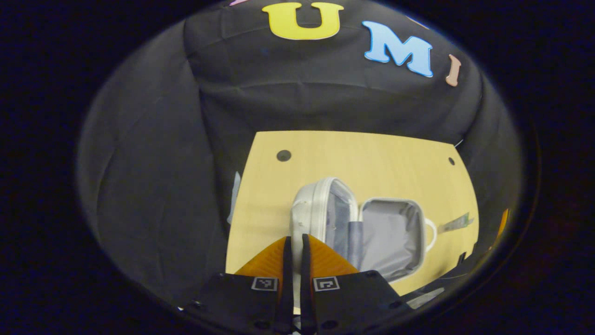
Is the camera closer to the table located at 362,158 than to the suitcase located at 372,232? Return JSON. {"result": false}
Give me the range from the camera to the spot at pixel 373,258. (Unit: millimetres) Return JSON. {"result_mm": 317}
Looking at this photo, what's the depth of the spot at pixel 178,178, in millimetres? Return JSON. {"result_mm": 577}
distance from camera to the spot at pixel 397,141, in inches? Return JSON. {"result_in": 24.0}
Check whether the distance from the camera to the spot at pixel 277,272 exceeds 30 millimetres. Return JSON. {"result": true}
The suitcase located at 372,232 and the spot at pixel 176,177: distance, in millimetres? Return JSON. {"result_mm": 893}
